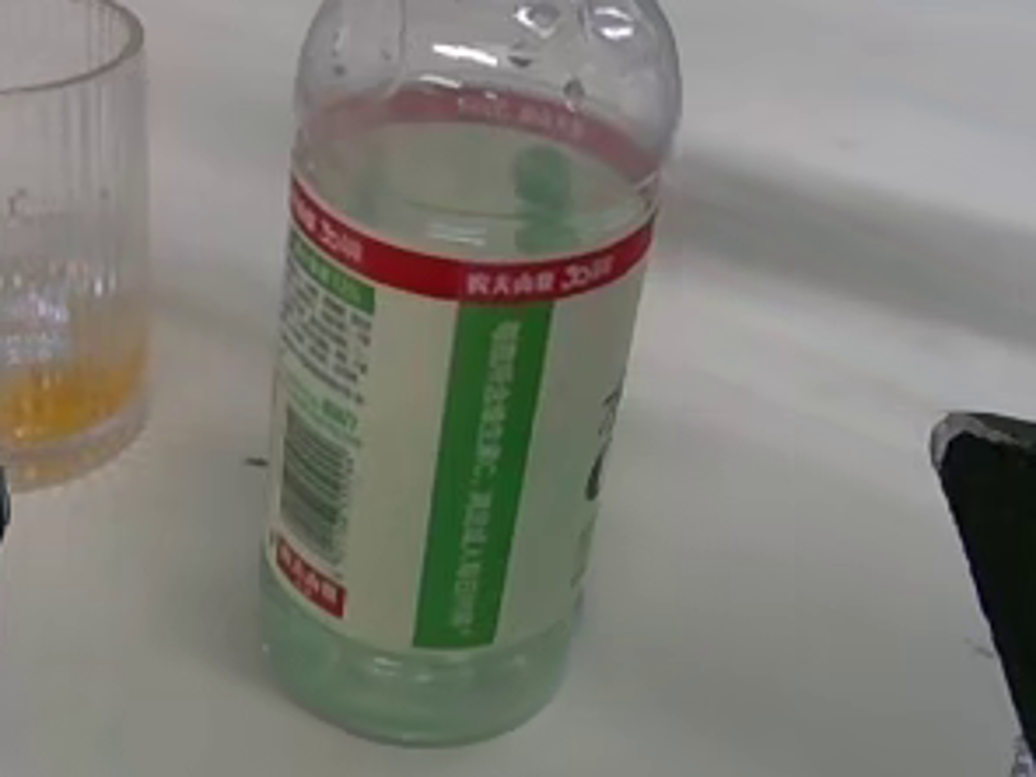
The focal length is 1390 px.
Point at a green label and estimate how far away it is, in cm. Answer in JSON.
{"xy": [498, 358], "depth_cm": 21.2}
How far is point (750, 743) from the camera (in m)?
0.255
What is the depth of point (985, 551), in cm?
9.5
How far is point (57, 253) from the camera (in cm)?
28.3
